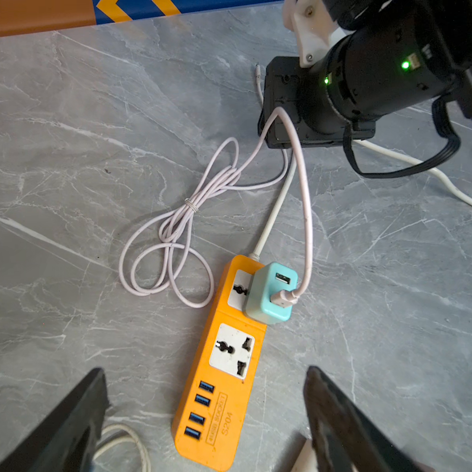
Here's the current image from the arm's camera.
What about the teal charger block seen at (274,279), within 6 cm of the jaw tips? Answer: No.
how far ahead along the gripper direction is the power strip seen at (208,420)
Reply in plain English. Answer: Looking down the gripper's axis, the fingertips are behind the power strip seen at (208,420) by 6.1 cm.
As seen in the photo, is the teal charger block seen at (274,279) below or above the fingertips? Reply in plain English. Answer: The teal charger block seen at (274,279) appears above the fingertips in the photo.
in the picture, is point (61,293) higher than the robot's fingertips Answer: Yes.
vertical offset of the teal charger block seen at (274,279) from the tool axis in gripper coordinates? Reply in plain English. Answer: The up/down offset of the teal charger block seen at (274,279) from the tool axis, in the gripper's own frame, is 3.8 cm down.
